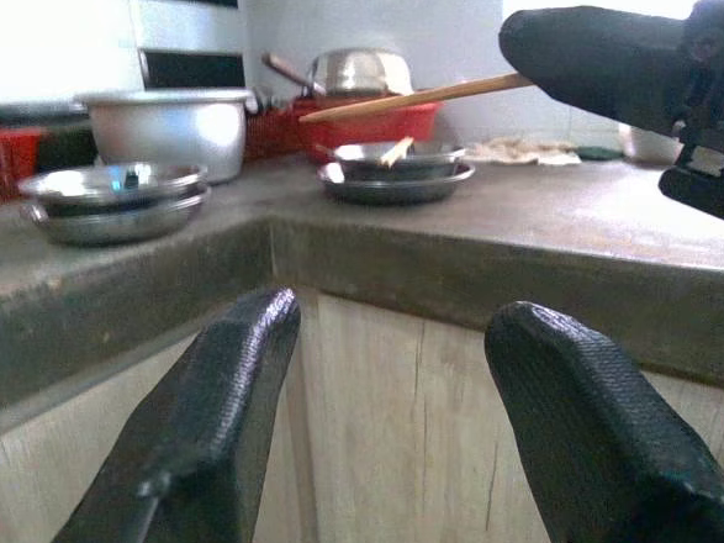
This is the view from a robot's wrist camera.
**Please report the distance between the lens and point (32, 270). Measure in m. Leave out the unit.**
0.370

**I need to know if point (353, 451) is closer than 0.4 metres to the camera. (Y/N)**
N

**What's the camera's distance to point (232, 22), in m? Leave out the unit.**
1.151

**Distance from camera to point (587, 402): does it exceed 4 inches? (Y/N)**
N

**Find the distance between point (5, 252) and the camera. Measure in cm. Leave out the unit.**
42.0

